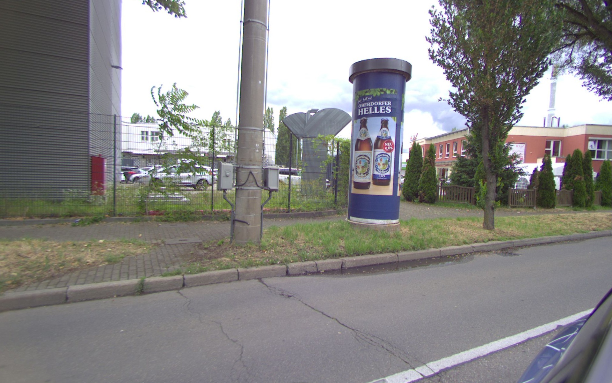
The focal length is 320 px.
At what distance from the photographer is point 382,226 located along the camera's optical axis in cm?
784

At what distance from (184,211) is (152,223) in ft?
3.12

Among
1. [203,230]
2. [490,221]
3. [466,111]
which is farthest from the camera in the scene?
[490,221]

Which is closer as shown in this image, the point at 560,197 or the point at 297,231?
the point at 297,231

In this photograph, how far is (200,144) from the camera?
9.04 metres

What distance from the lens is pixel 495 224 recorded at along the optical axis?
29.1 ft

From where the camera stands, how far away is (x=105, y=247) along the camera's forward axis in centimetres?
572

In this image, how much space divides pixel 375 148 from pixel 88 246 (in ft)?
20.8

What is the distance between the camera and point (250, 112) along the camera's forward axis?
6.13 m

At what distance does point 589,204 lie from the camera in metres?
19.5

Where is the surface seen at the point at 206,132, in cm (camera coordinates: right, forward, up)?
(-274, 910, 153)

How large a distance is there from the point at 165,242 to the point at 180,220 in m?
2.32

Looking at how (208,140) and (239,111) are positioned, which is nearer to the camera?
(239,111)

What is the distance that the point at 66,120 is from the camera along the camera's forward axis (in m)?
9.98

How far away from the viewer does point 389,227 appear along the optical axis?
25.9ft

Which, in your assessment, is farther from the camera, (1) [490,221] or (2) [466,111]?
(1) [490,221]

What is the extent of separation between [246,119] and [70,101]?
746 centimetres

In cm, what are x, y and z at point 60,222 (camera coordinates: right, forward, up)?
(-573, 750, -80)

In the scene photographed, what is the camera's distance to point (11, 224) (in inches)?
282

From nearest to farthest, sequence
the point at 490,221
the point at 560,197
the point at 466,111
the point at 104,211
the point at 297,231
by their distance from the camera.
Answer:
the point at 297,231 < the point at 104,211 < the point at 466,111 < the point at 490,221 < the point at 560,197

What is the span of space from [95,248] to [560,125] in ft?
134

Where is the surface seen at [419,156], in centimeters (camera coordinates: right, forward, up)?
(690, 1853, 176)

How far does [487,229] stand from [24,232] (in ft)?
36.3
